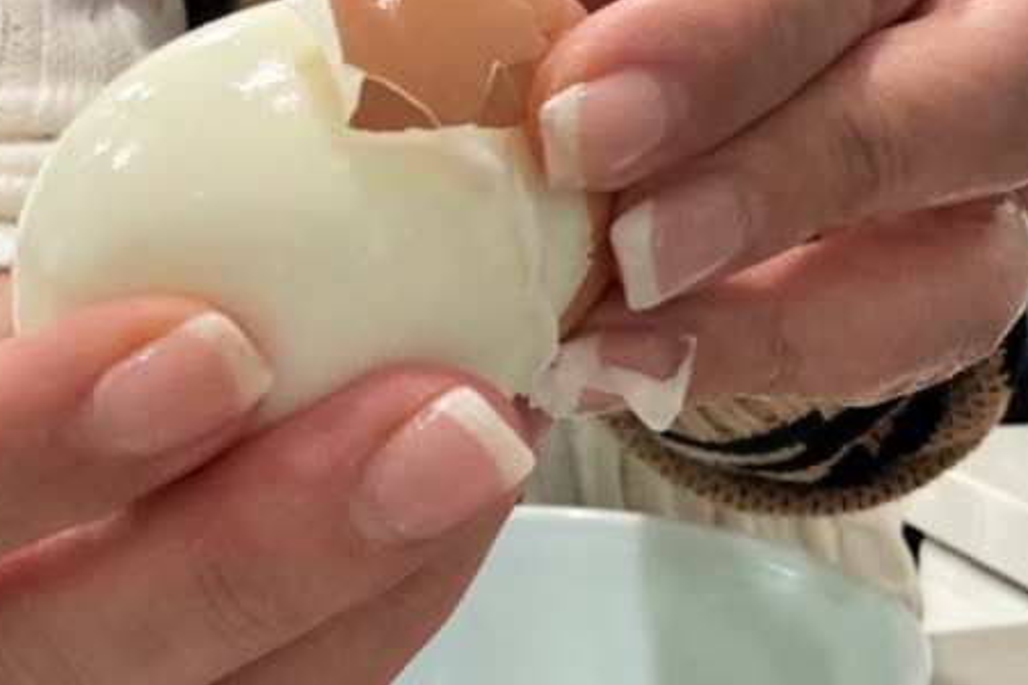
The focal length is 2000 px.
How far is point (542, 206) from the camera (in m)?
0.218
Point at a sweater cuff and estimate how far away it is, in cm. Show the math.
Position in the image: (823, 444)
Endpoints: (645, 462), (1001, 416)
Apparent size = √((1001 - 645)² + (462 - 416)²) = 359 px
Real size ≈ 6.1 cm
Distance from the camera = focal length · real size / apparent size = 2000 · 6.1 / 359 = 34.0 cm
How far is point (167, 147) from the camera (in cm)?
20.6
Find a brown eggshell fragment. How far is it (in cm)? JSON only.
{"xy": [442, 26], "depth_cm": 20.5}
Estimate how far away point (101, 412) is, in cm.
18.8
